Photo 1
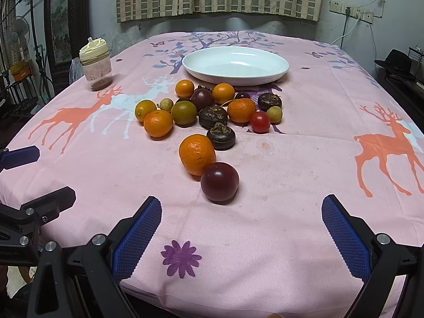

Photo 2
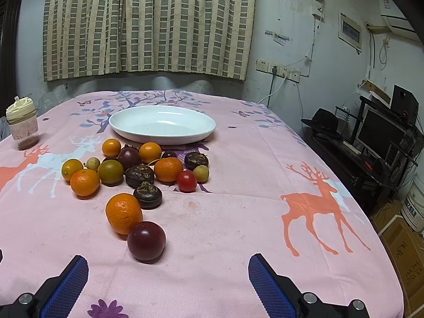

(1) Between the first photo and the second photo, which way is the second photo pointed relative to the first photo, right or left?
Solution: Right.
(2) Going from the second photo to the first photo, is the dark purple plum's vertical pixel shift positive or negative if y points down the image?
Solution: Negative.
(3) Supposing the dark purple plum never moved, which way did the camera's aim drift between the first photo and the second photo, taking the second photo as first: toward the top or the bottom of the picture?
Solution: The bottom.
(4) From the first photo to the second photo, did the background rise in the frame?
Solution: No.
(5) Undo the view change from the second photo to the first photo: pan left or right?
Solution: Right.
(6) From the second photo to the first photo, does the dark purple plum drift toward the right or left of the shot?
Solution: Right.
